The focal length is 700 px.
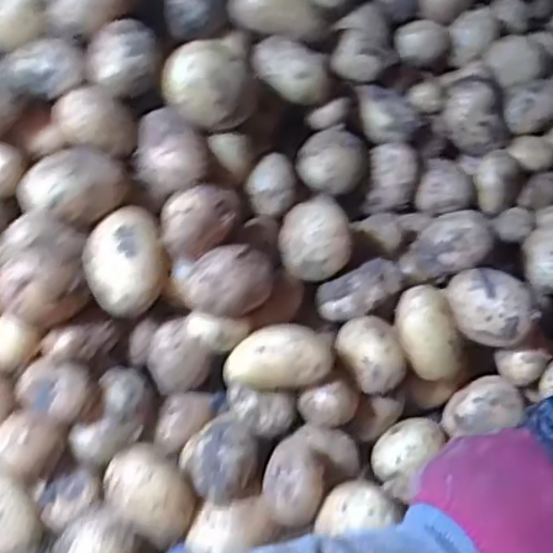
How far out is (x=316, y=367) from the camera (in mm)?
447

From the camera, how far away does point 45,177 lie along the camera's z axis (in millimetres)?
444

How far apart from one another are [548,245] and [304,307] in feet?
0.674

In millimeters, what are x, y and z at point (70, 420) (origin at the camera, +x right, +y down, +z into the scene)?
(-135, 94, 457)

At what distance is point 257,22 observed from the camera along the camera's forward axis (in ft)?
1.784

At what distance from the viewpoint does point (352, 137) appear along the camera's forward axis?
0.556 metres

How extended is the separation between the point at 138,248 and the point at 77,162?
6.8cm

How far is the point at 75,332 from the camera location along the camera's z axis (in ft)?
1.496

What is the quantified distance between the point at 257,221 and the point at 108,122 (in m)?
0.125

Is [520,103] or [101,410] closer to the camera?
[101,410]

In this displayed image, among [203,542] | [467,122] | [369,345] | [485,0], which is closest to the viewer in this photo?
[203,542]

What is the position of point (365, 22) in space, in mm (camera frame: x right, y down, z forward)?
(78, -221, 610)

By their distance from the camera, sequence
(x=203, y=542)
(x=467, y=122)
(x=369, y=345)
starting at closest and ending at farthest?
1. (x=203, y=542)
2. (x=369, y=345)
3. (x=467, y=122)

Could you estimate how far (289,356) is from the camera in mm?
441

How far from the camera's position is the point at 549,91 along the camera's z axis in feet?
2.090

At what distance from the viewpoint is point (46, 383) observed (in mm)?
455

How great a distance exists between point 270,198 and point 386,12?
24.3 cm

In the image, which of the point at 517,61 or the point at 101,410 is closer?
the point at 101,410

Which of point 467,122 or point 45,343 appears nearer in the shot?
point 45,343

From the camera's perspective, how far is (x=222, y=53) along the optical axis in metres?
0.492

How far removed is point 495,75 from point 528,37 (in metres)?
0.088

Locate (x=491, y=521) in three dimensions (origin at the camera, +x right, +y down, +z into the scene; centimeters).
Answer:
(9.6, 10.9, 31.1)

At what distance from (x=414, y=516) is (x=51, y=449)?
0.243 metres
